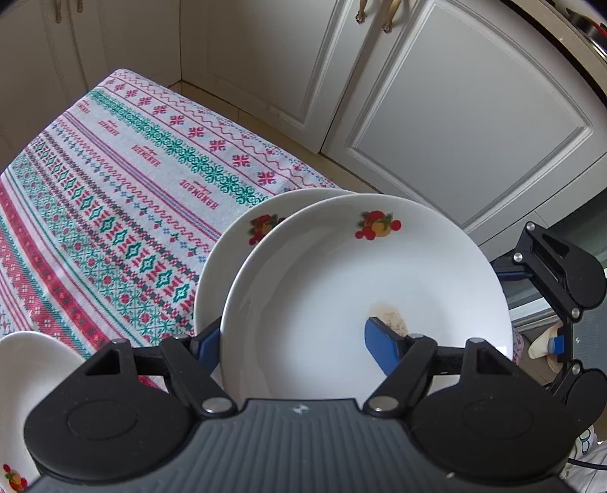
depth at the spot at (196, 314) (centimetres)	14.0
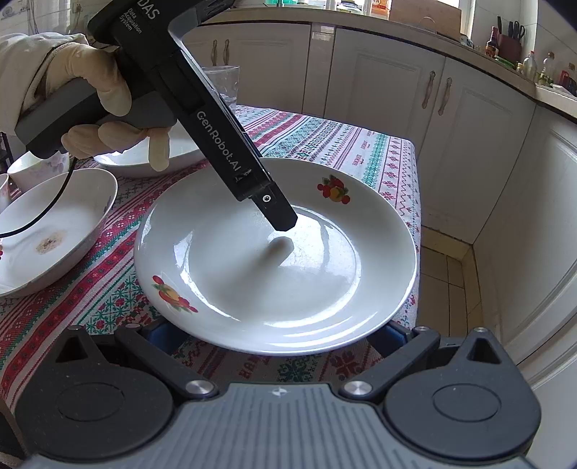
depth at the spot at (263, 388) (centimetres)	5.7
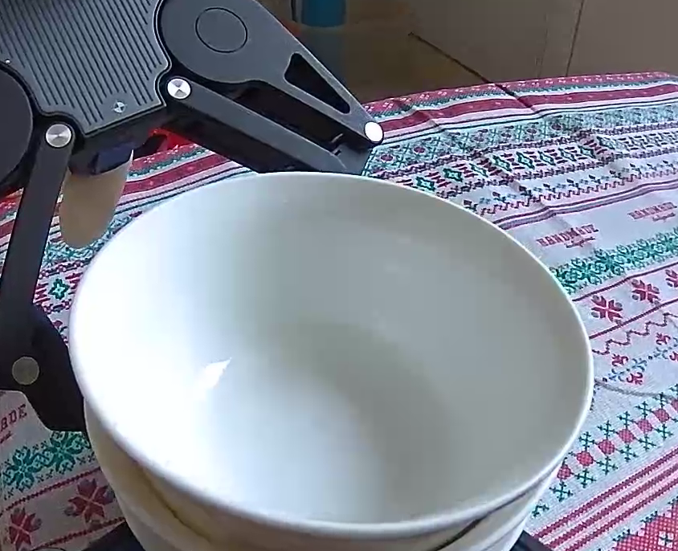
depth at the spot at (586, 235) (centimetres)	29.4
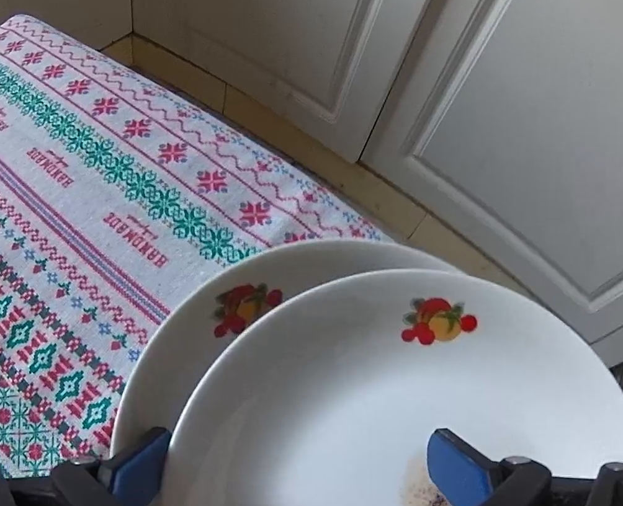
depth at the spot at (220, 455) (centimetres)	13.4
